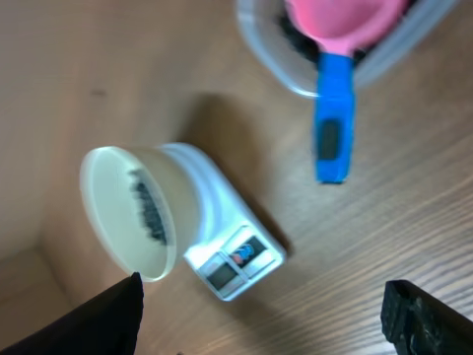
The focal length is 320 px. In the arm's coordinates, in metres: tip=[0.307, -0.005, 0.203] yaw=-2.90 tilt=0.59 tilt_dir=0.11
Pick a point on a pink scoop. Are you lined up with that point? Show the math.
Pink scoop: pixel (346, 24)
Going straight down, the gripper lands at: (413, 142)
Gap right in the picture ~ -0.042 m
Gap up in the picture ~ 0.086 m
Picture right, in the arm's axes = (cos(yaw), sin(yaw)) = (cos(-2.90), sin(-2.90)) = (-0.971, -0.239)
Picture up, in the arm's axes = (-sin(yaw), cos(yaw)) = (0.239, -0.971)
Move = gap right * picture right + gap up * picture up = -0.042 * (-0.971, -0.239) + 0.086 * (0.239, -0.971) = (0.061, -0.073) m
New position = tip + move = (0.307, -0.005) + (0.061, -0.073) = (0.368, -0.078) m
Distance to move = sqrt(0.061**2 + (-0.073)**2) = 0.095 m
Lined up (within 0.02 m)? 0.095 >= 0.02, so no
